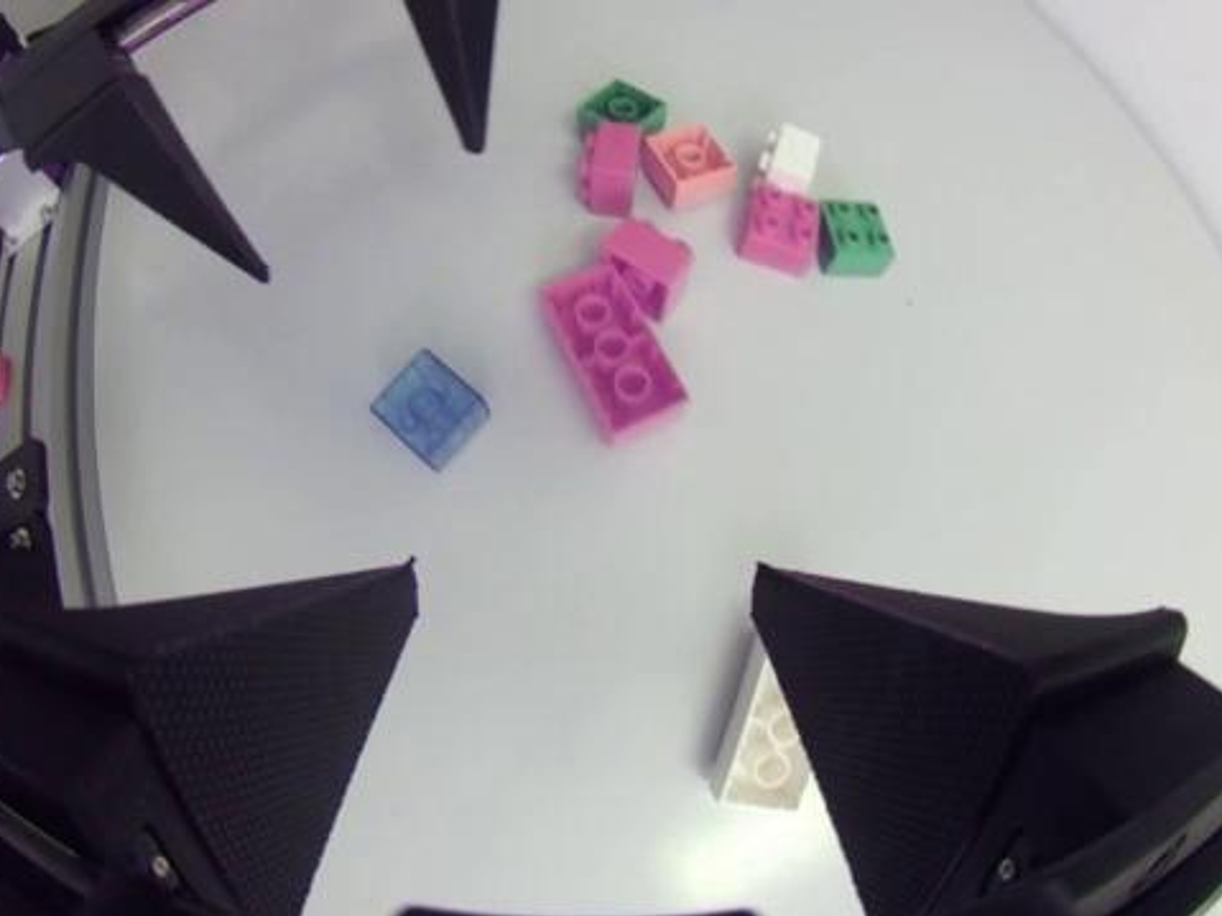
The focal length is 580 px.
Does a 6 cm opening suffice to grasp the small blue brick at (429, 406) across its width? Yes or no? yes
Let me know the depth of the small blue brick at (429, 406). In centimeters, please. 20.4 cm
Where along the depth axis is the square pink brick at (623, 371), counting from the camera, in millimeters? 210 mm
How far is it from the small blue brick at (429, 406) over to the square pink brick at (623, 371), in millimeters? 71 mm
